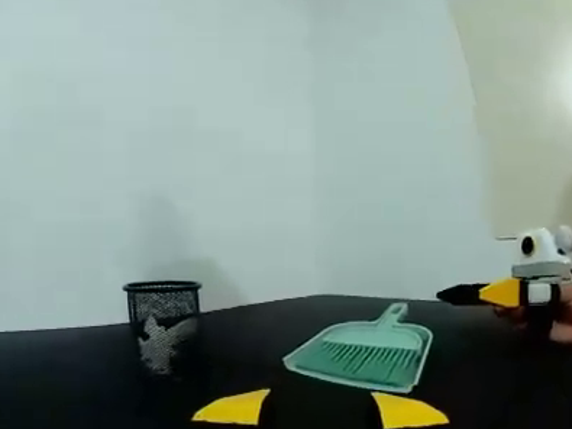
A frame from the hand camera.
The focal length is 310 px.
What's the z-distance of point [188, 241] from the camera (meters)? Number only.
0.658
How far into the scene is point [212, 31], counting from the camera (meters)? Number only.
0.722
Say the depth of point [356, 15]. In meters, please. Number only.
0.916
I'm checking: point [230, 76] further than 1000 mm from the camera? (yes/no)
no
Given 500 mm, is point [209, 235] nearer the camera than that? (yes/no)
no
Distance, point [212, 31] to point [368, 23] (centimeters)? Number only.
51.9
